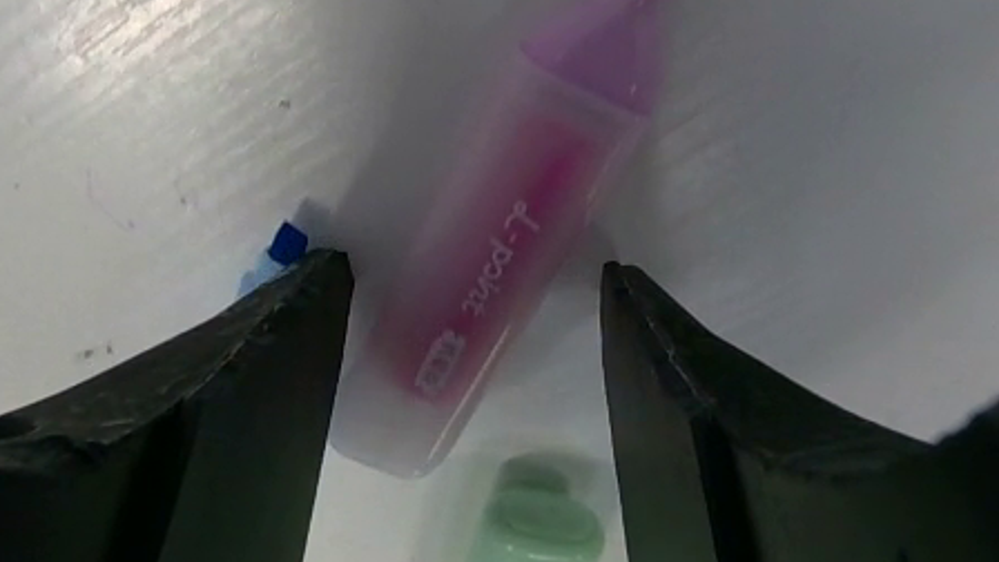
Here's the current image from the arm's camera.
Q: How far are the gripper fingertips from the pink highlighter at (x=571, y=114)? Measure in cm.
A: 3.7 centimetres
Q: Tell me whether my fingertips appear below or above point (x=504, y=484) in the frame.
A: Above
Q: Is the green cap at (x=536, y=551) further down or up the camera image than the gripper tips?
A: Down
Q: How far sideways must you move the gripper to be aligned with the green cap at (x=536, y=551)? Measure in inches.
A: Right: 0.5 inches
